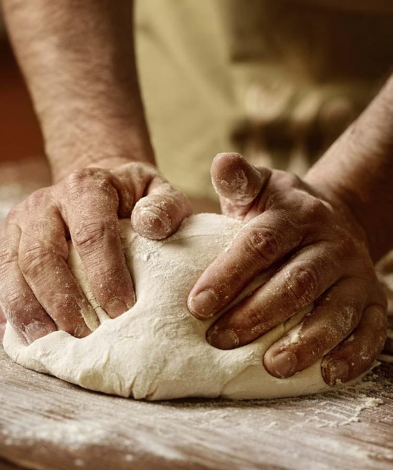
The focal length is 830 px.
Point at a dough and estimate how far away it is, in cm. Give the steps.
Pixel: (163, 331)
Edge pixels: (6, 328), (319, 362)
Size in pixels = √((319 - 6)² + (362 - 328)²) = 315 px
Actual size ≈ 22.5 cm
Depth = focal length · actual size / size in pixels = 830 · 22.5 / 315 = 59.3 cm
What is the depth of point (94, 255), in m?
0.61
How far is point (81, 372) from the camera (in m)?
0.58
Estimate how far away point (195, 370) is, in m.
0.58
